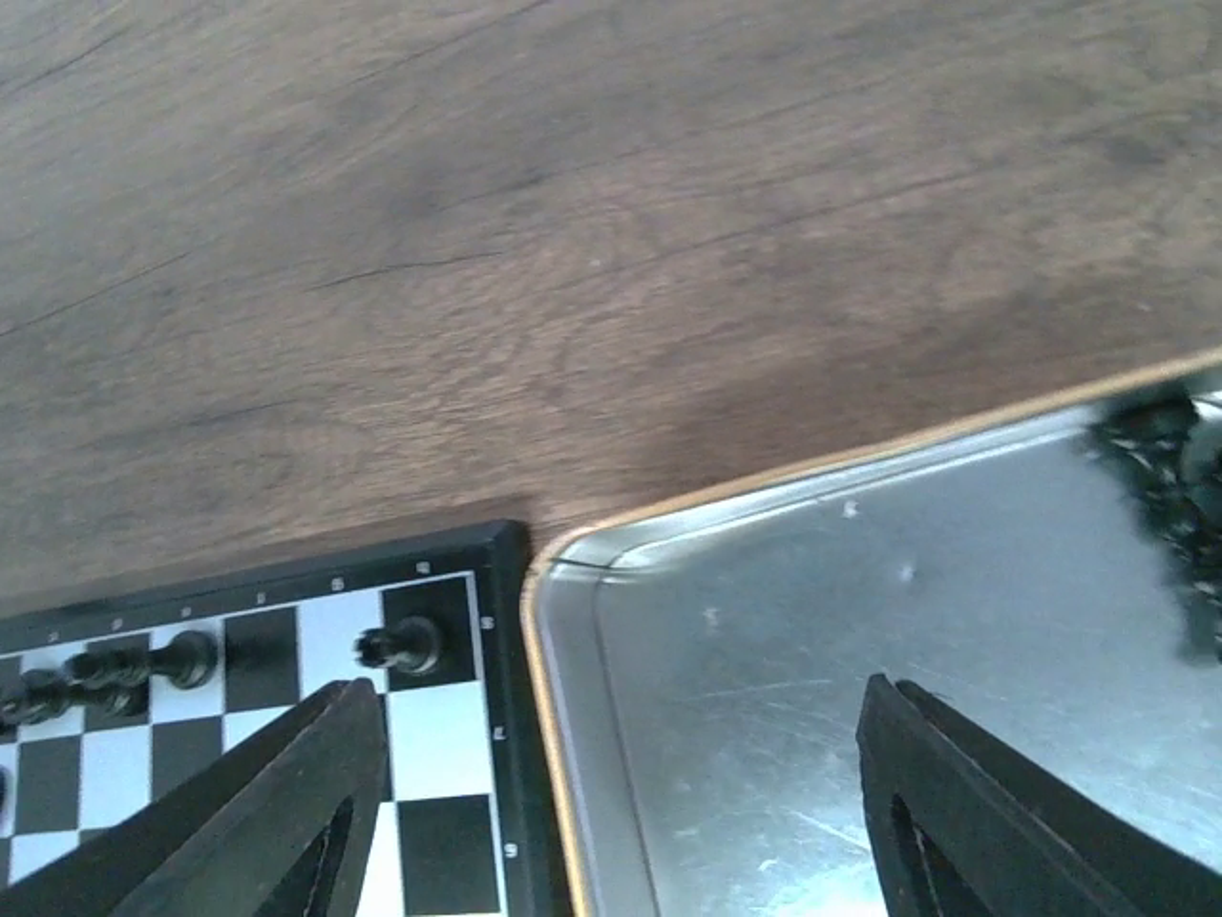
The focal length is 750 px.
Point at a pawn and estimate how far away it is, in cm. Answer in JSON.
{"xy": [409, 648], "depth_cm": 21.7}
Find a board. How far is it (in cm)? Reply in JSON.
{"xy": [464, 831], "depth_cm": 21.4}
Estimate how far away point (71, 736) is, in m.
0.26
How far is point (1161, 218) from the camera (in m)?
0.20
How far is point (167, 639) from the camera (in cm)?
25.9
